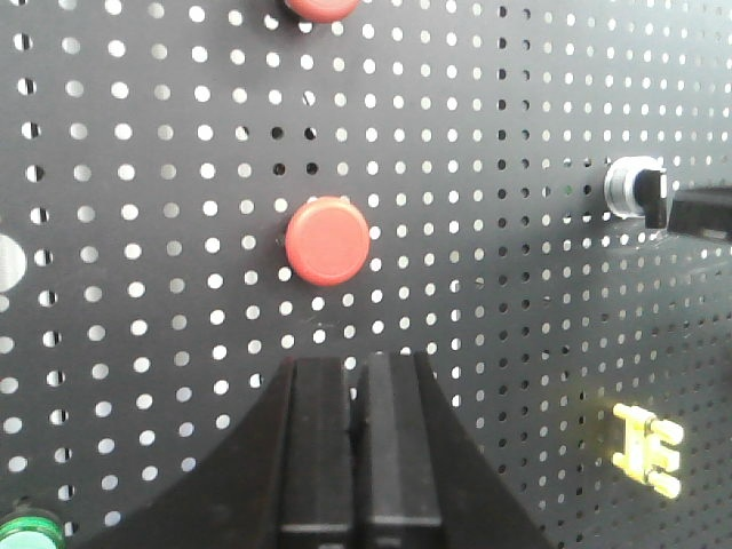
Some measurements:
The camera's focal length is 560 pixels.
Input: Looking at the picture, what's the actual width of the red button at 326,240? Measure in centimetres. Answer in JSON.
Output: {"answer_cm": 3.9}
